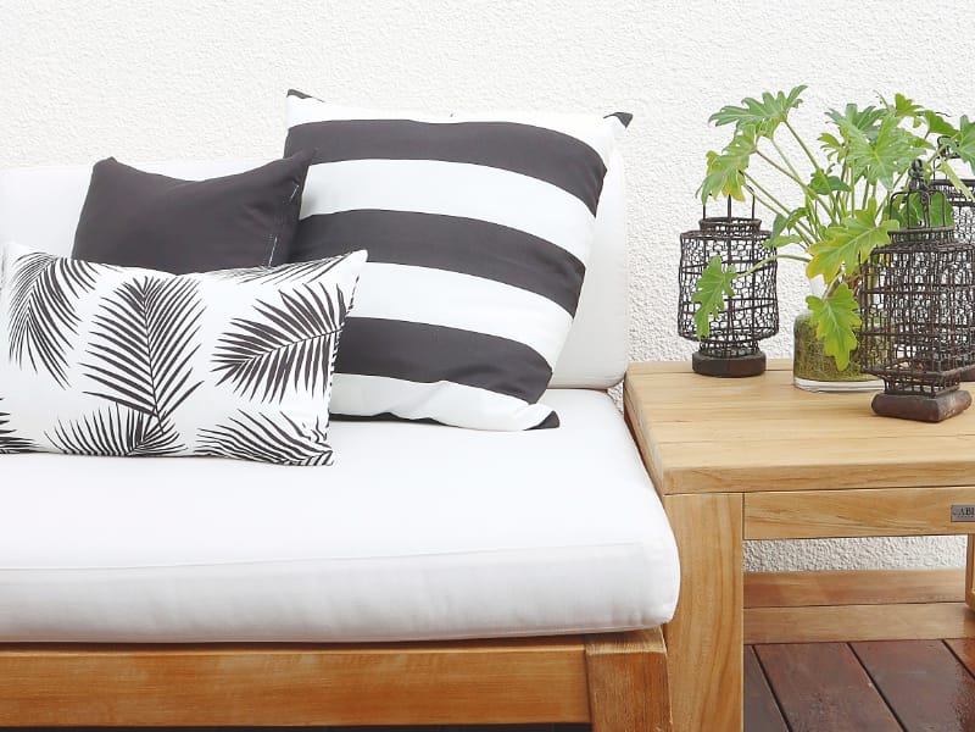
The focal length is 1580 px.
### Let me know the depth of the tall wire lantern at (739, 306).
Around 2.62 m.

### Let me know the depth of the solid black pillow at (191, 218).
Around 2.38 m.

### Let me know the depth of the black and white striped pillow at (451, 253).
Around 2.34 m.

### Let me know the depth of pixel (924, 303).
Around 2.21 m.

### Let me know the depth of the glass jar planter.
Around 2.43 m.

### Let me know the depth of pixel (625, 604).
Around 1.98 m.

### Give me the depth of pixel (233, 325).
2.19 m or so.

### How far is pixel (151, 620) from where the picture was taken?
The camera is 2.00 m from pixel (151, 620).

